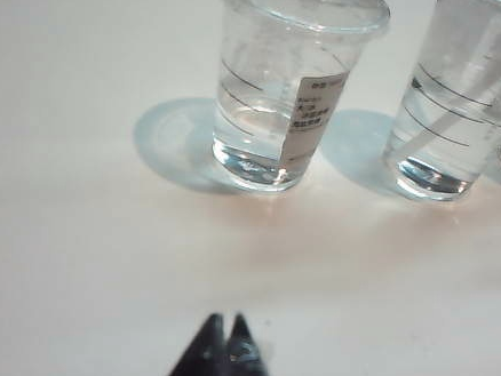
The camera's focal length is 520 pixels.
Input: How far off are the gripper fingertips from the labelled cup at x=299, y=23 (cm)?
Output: 17.8cm.
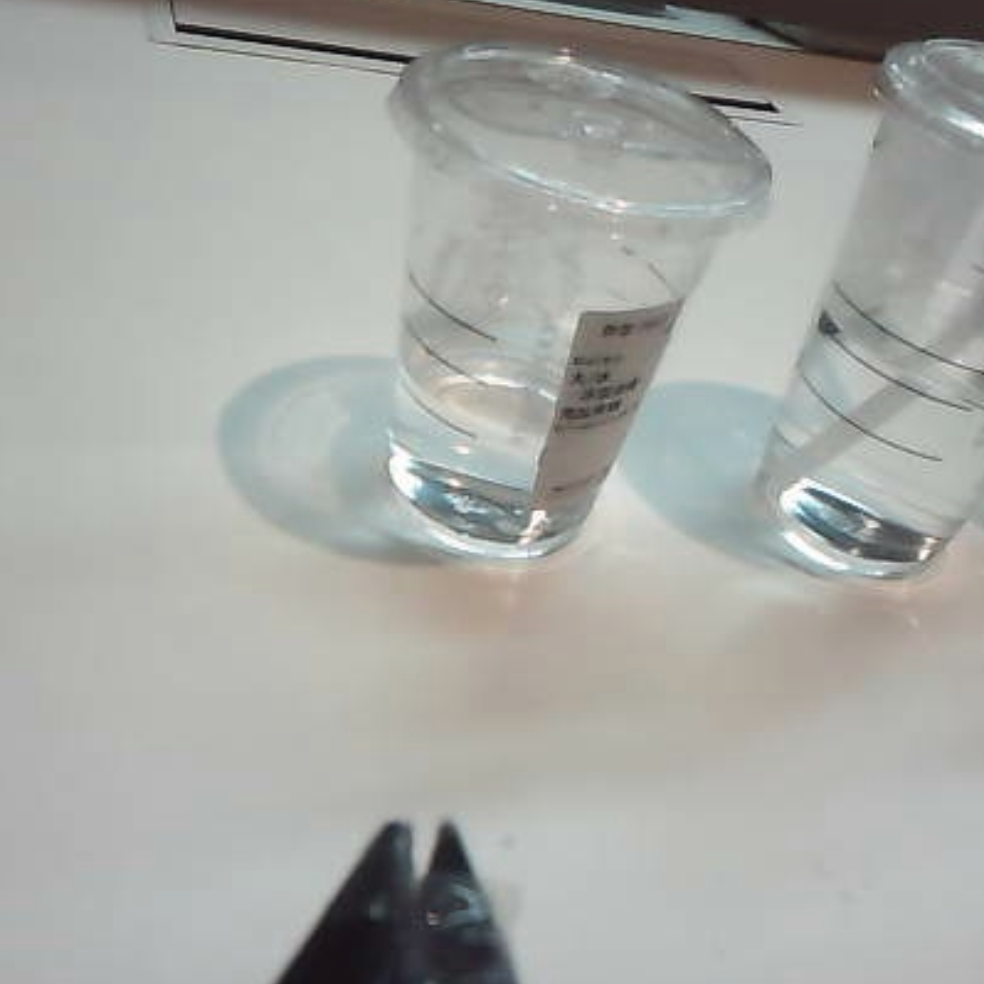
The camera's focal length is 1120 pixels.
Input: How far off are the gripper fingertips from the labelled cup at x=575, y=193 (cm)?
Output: 17.9cm.
